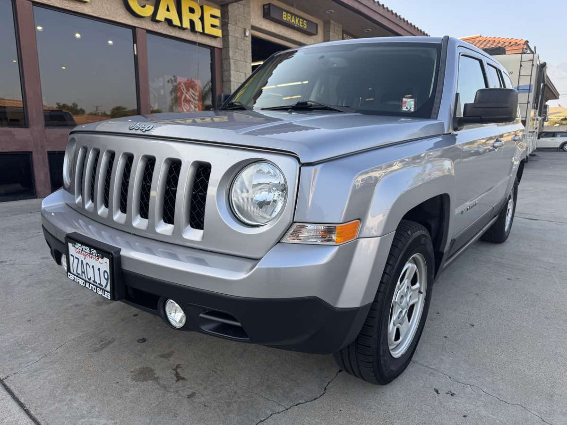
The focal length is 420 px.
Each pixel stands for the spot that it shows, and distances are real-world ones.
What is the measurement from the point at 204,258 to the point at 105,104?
7.08 m

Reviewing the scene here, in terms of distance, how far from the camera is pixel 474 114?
7.79 feet

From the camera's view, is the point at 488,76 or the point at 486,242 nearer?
the point at 488,76

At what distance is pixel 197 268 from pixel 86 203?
96cm

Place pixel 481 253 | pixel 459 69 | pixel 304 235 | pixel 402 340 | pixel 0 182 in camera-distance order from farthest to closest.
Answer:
pixel 0 182
pixel 481 253
pixel 459 69
pixel 402 340
pixel 304 235

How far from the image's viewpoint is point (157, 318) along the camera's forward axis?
2639 millimetres

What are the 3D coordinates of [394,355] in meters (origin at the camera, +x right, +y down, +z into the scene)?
(0.54, 0.70, 2.06)

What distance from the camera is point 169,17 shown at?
320 inches

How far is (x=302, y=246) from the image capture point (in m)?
1.49

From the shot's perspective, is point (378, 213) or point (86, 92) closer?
point (378, 213)

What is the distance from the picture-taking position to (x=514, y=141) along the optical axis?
3.88 m

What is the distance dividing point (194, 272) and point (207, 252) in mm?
109

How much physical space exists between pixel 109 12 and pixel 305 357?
7314mm

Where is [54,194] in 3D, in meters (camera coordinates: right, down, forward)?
(-1.38, -0.11, 2.54)

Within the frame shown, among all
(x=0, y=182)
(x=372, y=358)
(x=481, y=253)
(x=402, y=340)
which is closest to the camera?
(x=372, y=358)

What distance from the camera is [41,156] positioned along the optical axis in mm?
6770

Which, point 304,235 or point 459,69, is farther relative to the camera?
point 459,69

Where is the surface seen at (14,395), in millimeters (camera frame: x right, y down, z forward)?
(-1214, 824, 1896)

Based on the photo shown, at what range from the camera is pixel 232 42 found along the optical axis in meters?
9.49

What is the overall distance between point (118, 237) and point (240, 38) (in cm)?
887

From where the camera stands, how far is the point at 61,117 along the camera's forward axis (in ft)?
23.1

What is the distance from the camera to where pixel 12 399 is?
187cm

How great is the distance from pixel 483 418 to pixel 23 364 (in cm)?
220
